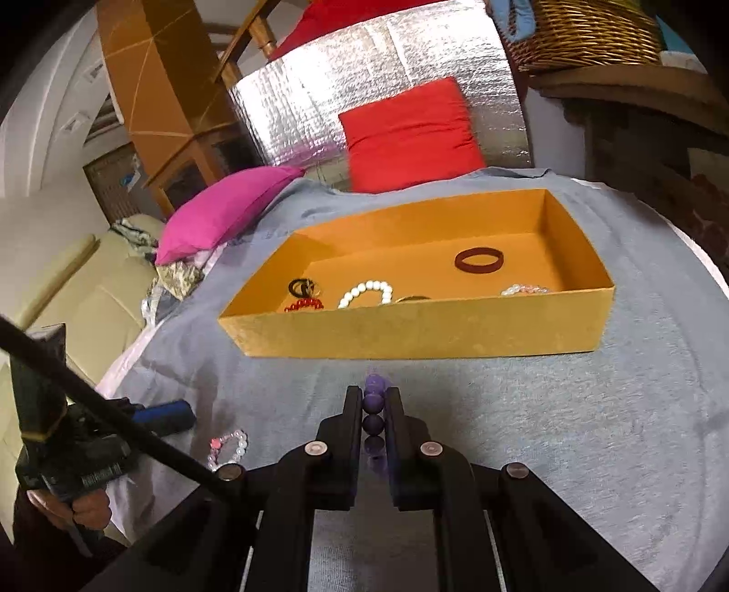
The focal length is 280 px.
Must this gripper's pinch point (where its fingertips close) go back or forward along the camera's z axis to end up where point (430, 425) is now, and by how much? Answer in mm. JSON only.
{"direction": "forward", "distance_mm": 53}

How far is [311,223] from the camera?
0.58 meters

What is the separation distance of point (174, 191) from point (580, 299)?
4.378 ft

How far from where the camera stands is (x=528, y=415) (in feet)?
0.52

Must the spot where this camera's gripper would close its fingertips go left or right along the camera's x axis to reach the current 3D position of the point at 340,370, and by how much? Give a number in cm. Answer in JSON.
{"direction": "left", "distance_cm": 2.7}

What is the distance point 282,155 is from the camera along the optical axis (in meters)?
0.93

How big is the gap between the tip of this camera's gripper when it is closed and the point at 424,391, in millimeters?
86

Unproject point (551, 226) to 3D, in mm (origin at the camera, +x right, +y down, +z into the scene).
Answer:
(213, -111, 263)

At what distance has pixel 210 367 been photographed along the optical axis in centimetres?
33.7

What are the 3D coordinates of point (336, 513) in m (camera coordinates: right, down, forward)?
(-0.022, 0.127, 0.152)

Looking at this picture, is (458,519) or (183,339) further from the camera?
(183,339)

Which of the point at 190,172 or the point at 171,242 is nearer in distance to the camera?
the point at 171,242

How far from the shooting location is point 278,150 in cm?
91.5

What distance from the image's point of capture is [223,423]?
25.0 centimetres

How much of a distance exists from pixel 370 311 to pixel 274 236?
19.82 inches

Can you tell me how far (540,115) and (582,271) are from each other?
0.86 m

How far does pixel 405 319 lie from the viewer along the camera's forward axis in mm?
199

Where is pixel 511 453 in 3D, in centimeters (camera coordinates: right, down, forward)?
(8.9, 8.3, 14.6)

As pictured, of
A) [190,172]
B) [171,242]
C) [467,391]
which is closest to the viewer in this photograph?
[467,391]

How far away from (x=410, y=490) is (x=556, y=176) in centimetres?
66.3

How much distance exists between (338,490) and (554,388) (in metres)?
0.17

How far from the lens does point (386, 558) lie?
0.397 ft

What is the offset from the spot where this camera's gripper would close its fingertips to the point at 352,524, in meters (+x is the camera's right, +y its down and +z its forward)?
(-0.012, 0.093, 0.015)

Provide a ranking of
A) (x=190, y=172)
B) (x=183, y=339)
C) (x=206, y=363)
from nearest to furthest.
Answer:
(x=206, y=363) → (x=183, y=339) → (x=190, y=172)

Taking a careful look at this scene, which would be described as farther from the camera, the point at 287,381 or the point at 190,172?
the point at 190,172

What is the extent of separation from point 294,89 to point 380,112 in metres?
0.35

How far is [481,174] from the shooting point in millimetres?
559
